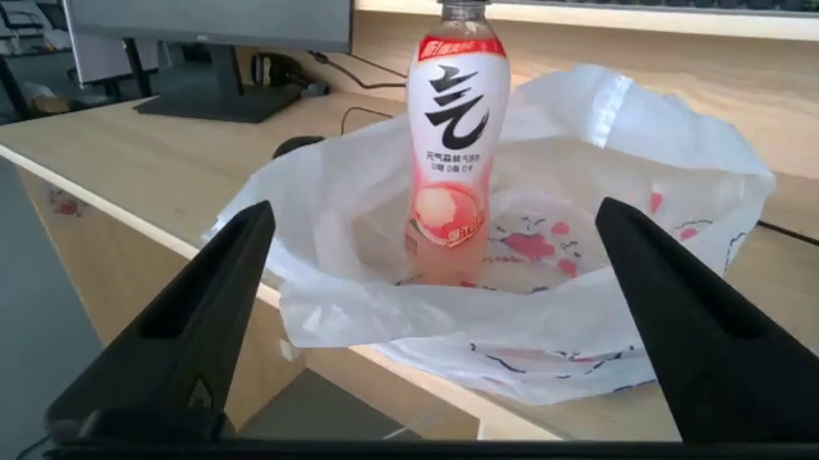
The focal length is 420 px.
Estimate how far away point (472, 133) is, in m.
0.245
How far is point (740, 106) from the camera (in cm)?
50.0
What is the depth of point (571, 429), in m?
0.219
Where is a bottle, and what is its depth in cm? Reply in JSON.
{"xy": [458, 78], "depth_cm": 22.8}
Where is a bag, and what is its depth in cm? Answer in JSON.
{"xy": [530, 337], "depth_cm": 18.6}
